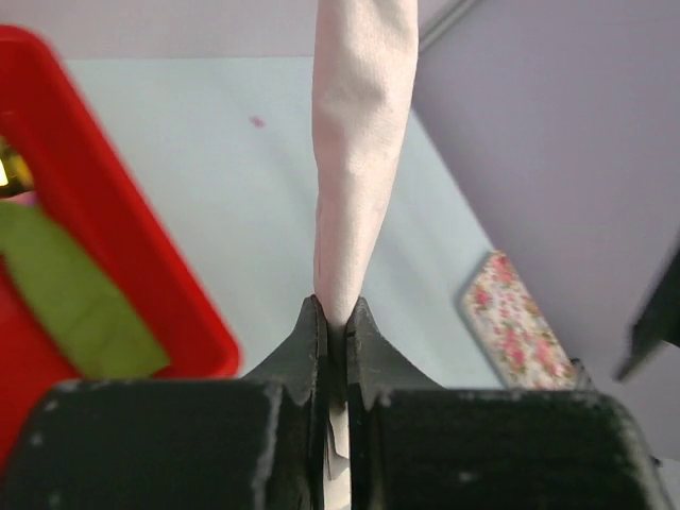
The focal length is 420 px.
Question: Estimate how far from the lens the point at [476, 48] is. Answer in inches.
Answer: 29.8 inches.

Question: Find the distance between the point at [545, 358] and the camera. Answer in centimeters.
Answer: 77.5 centimeters.

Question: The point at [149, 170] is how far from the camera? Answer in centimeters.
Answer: 39.3 centimeters.

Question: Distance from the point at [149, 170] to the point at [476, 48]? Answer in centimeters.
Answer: 63.8 centimeters.

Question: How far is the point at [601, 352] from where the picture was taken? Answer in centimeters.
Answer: 83.7 centimeters.

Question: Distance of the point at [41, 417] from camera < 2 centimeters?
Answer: Nope.

